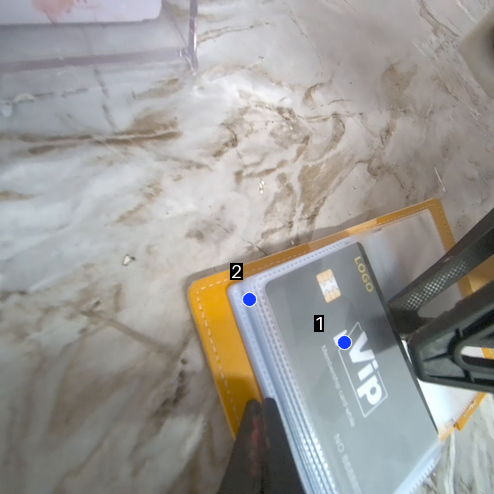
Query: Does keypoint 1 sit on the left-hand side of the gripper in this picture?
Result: No
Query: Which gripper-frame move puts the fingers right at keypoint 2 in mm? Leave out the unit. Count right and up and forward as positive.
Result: -3, 32, 21
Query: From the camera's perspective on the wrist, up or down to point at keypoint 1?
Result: up
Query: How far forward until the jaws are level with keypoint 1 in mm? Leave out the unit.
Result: 22
